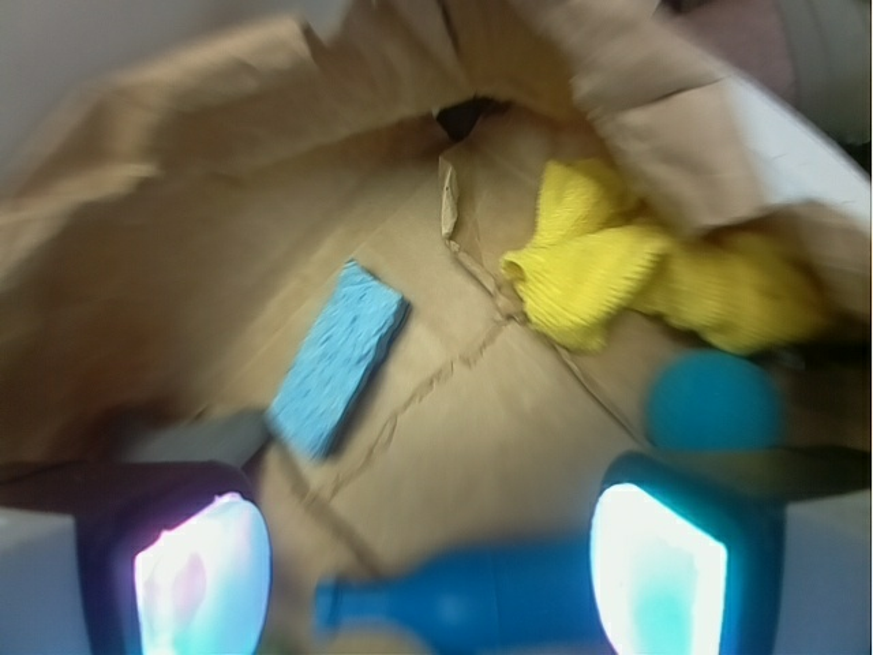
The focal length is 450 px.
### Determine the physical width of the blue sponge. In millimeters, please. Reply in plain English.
The blue sponge: about 29 mm.

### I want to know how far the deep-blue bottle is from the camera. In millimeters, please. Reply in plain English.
Roughly 132 mm from the viewpoint.

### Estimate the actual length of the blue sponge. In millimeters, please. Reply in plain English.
Estimated 66 mm.

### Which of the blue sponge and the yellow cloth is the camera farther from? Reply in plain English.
The blue sponge is deeper.

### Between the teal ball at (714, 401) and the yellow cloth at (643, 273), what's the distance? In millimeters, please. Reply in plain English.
Around 45 mm.

